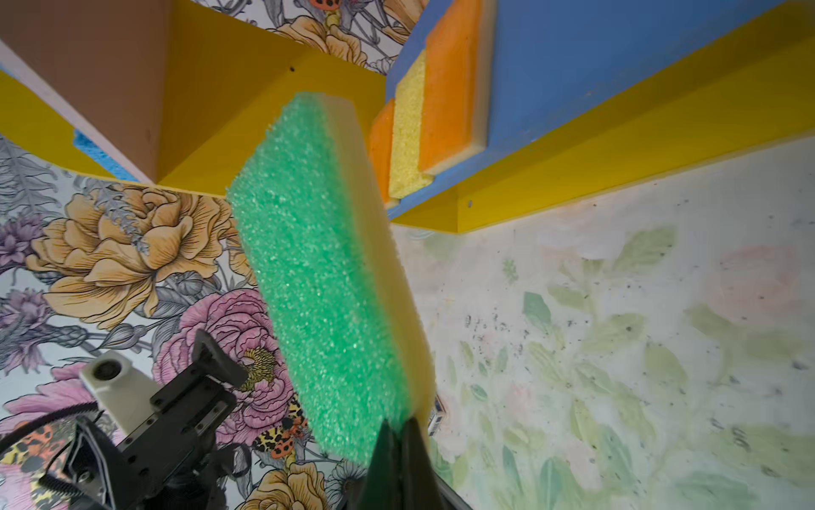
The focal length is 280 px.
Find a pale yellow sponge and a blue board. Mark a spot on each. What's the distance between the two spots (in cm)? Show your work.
Pale yellow sponge: at (408, 179), depth ≈ 28.4 cm
Blue board: at (575, 50), depth ≈ 14.7 cm
Difference across the image ≈ 8.5 cm
Depth difference = 28.4 − 14.7 = 13.7 cm
Total distance = √(difference across the image² + depth difference²) = √(8.5² + 13.7²) = 16.1 cm
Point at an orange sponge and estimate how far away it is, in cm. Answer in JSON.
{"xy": [380, 140], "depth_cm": 35.8}
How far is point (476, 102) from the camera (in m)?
0.196
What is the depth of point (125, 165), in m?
0.247
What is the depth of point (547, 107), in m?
0.159
